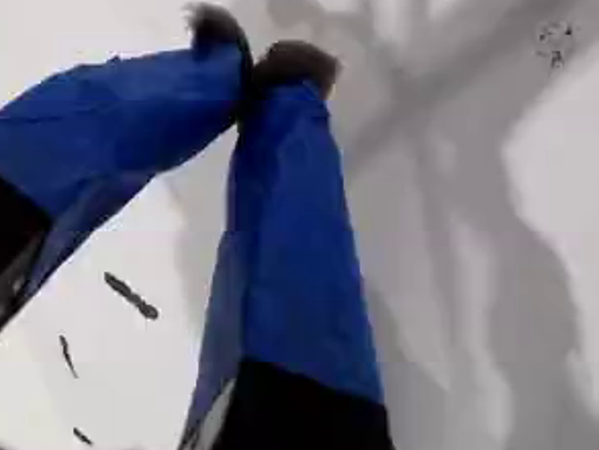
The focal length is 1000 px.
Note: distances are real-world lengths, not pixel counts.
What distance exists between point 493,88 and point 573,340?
45mm

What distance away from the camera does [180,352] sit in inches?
8.78

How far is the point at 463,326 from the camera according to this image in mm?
184

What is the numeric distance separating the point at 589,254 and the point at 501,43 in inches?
1.49

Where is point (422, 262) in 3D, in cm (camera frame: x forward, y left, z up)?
(18.5, -2.2, -0.7)

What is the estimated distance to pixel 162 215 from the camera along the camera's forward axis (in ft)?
0.71

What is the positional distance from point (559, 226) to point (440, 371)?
0.04m

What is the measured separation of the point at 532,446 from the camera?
182 millimetres

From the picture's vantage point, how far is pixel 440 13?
0.570ft

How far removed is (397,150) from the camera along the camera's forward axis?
0.18 m

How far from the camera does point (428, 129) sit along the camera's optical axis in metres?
0.18

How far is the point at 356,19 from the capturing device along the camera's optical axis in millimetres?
182

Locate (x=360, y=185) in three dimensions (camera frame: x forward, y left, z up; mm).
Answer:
(189, -11, 8)

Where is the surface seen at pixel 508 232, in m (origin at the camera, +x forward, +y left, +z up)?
(0.175, -0.036, -0.001)

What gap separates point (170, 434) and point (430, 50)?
0.358 ft

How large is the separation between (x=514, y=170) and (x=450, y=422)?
0.05 metres

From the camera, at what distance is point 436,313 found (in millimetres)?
186
